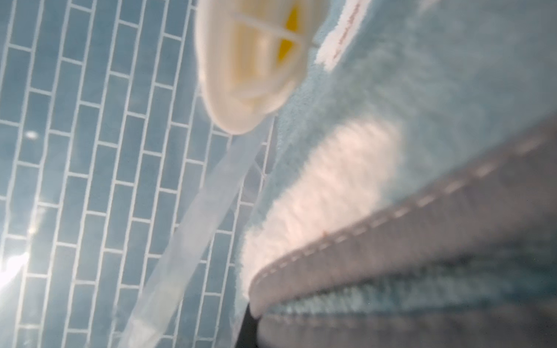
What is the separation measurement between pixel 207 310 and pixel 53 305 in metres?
0.294

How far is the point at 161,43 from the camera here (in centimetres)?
46.9

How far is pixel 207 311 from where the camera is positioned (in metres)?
0.536

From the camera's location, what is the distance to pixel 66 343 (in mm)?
460

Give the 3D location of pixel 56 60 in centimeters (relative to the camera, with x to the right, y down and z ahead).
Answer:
(-40.8, -19.4, 41.9)

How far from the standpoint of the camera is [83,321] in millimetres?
465

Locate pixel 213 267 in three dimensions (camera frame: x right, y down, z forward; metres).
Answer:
(-0.141, 0.189, 0.532)

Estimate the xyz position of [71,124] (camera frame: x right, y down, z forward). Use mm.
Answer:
(-389, -86, 433)

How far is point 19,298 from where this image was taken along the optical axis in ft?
1.409

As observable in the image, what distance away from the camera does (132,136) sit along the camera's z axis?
46.6cm

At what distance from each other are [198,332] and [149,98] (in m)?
0.470

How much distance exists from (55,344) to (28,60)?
0.503 metres

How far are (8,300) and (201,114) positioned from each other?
483mm

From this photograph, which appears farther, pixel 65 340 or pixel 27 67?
pixel 65 340

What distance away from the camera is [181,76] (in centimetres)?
48.5

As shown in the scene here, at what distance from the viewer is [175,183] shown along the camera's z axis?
0.496m

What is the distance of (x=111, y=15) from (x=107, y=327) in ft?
1.872

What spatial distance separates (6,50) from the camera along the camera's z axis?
1.298 ft

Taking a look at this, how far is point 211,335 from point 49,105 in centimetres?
53.8
